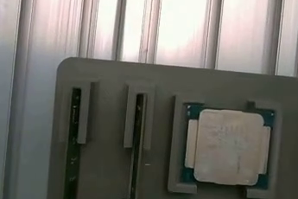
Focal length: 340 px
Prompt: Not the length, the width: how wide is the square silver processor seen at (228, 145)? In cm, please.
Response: 4.6cm

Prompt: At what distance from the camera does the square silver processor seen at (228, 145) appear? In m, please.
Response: 0.198m

